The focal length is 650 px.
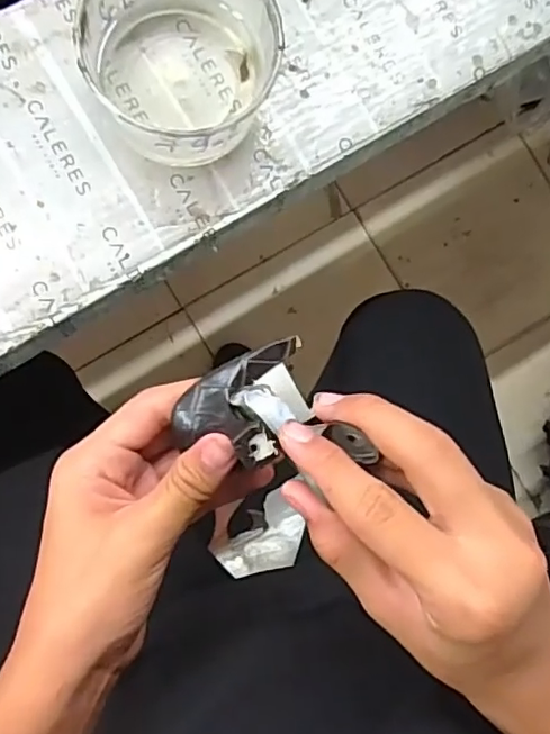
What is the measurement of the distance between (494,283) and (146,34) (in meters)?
1.12

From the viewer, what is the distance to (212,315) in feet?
4.28

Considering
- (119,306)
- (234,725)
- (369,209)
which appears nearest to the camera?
(234,725)

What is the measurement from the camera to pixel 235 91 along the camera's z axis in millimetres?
434

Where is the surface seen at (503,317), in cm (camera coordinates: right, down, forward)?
(49.1, -10.5, 140.3)

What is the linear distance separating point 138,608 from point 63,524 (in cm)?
4.8

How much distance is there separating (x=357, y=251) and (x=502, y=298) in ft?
1.10

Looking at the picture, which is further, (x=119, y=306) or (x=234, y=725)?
(x=119, y=306)

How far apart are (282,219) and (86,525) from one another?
45.36 inches

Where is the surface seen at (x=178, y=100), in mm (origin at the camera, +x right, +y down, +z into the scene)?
(-64, -175, 431)

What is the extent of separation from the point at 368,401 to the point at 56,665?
0.530ft

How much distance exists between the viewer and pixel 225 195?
0.44 m

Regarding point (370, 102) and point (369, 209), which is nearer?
point (370, 102)

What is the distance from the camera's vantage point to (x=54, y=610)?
0.26 metres

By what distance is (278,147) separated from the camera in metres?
0.44

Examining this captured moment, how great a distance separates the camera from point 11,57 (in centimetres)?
43.0

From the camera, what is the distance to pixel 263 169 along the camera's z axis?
0.44 m

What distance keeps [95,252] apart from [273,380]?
19.3cm

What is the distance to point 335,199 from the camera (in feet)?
4.53

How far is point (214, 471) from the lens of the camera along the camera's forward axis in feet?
0.89

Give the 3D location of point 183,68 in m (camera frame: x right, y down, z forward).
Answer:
(-0.060, -0.197, 0.433)

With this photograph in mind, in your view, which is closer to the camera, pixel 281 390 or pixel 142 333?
pixel 281 390

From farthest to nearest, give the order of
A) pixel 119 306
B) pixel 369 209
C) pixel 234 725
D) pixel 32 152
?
pixel 369 209
pixel 119 306
pixel 32 152
pixel 234 725
